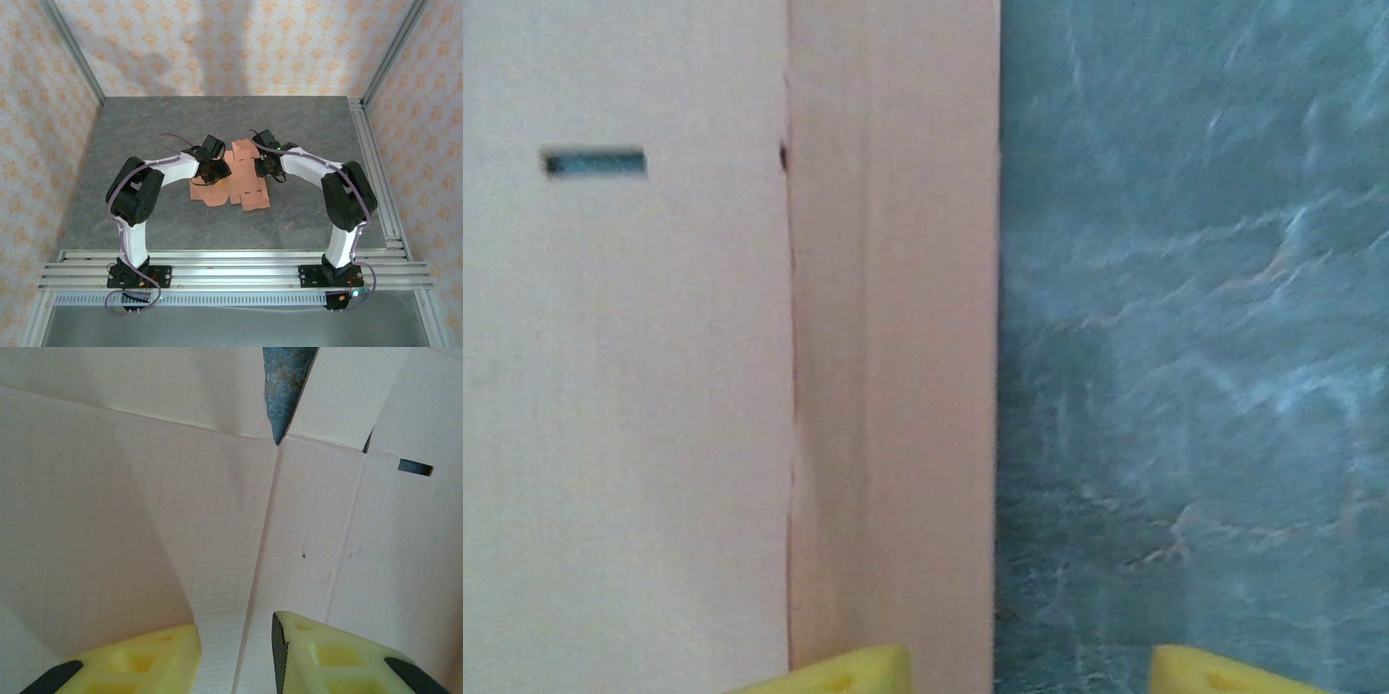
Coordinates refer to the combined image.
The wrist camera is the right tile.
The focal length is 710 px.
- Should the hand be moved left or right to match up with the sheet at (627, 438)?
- I'm going with left.
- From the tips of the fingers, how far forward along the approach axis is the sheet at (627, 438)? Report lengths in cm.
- The sheet at (627, 438) is 4.5 cm ahead.
